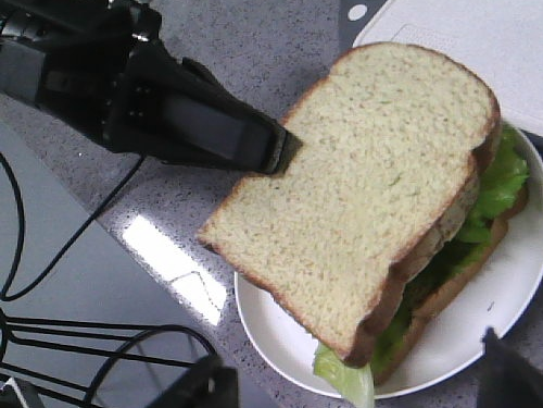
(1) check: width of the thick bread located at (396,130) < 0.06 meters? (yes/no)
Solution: No
